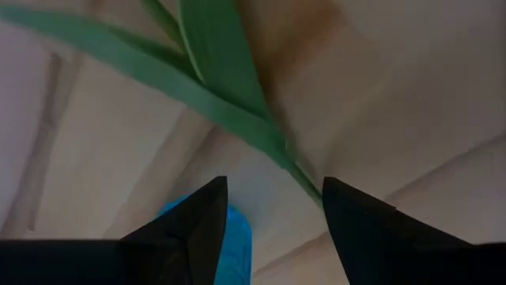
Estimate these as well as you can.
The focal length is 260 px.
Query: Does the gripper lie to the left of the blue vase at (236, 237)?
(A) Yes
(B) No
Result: B
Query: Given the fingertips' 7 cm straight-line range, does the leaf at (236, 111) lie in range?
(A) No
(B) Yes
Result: B
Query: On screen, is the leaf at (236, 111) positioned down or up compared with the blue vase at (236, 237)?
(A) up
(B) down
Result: A
